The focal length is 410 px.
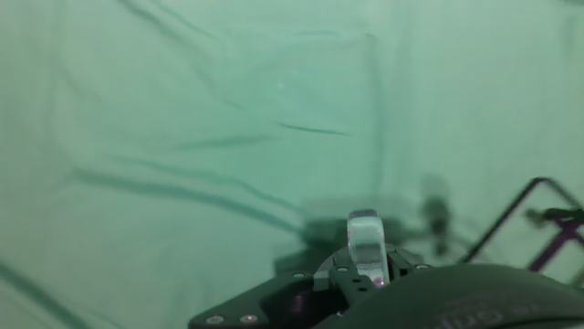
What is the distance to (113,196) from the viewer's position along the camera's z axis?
41.9cm

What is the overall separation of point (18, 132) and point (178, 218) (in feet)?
0.595

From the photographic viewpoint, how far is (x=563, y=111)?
416 millimetres

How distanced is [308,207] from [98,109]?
23.3 cm

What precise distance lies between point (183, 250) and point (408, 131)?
0.258 metres

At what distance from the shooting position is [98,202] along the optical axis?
420 mm

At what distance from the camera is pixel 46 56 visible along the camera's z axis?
0.412 meters

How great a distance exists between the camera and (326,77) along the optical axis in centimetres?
41.3

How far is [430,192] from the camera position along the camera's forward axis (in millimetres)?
421

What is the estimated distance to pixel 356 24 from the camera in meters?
0.410

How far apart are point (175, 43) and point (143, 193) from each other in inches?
6.04

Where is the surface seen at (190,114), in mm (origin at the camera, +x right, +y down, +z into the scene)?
(-108, -52, 415)

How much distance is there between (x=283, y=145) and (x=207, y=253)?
0.135 m

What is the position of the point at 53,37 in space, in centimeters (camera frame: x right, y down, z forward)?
(-24.3, -12.8, 41.1)

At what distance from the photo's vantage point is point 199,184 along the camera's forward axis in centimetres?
41.9

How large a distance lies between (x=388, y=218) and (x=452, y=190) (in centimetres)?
7.1

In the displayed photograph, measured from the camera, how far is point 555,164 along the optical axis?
41.9cm

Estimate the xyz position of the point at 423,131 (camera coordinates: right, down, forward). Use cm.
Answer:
(12.7, -3.5, 41.7)
